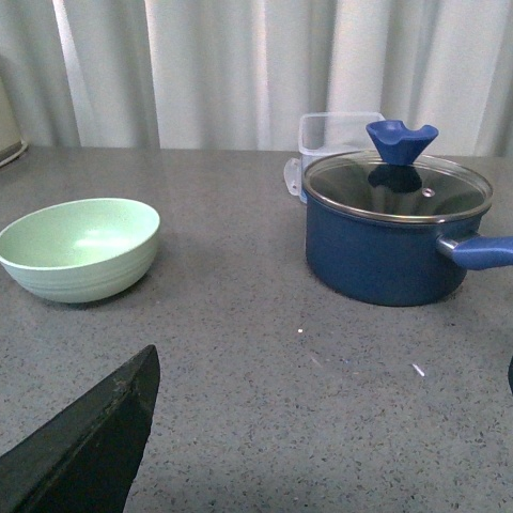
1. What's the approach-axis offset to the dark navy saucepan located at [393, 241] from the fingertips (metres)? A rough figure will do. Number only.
0.22
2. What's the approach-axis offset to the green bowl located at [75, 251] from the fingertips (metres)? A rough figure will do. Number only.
0.29
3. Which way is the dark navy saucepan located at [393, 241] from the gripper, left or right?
right
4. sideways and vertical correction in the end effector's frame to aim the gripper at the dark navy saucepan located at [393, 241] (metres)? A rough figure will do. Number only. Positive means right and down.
[0.07, 0.08]
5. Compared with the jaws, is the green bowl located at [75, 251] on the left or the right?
left
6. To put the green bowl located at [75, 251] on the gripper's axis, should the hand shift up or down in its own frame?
down
